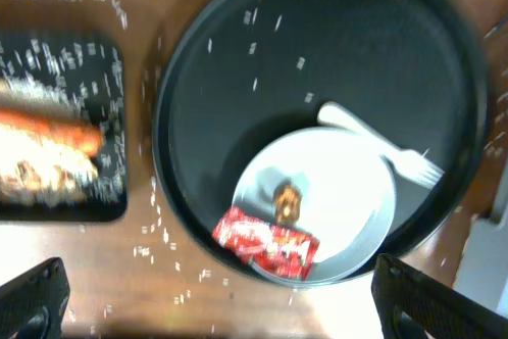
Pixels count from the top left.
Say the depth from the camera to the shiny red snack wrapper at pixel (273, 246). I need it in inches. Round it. Looks like 15in.
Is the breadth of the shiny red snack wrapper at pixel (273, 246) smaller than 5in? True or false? True.
